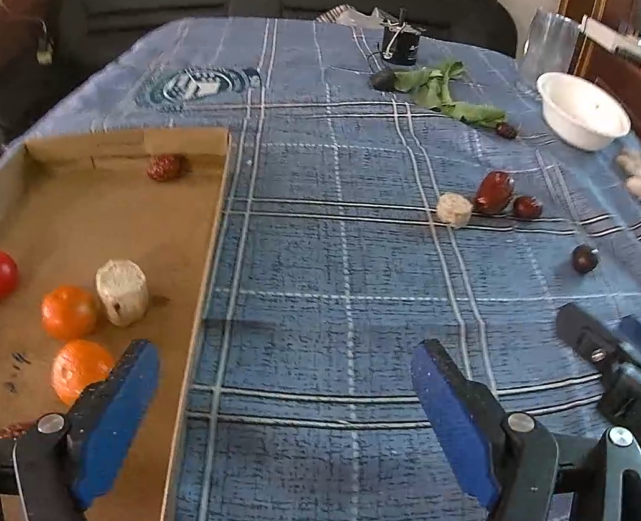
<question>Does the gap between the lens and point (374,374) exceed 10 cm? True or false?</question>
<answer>true</answer>
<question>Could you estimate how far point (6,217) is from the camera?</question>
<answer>23.7 cm</answer>
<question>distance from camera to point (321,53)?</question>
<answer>50.9 cm</answer>
